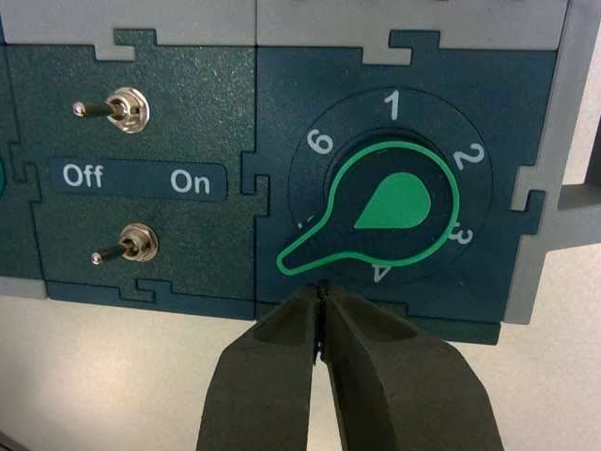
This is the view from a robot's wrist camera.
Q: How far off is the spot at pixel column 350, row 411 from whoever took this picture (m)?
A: 0.105 m.
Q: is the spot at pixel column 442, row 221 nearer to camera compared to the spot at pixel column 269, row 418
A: No.
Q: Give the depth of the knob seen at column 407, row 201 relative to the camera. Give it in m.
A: 0.126 m.
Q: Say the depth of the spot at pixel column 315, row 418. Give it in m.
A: 0.288 m.
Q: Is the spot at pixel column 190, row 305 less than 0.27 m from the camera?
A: Yes.
